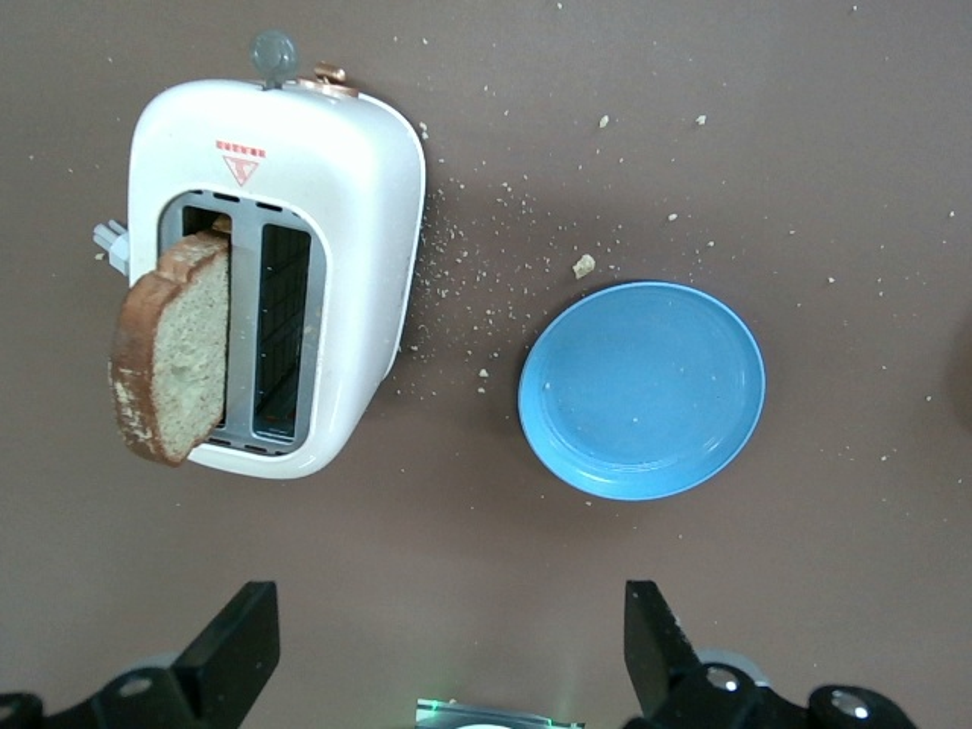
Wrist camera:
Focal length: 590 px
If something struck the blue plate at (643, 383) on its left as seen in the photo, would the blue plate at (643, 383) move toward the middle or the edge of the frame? the edge
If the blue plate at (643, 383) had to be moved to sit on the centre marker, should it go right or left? left
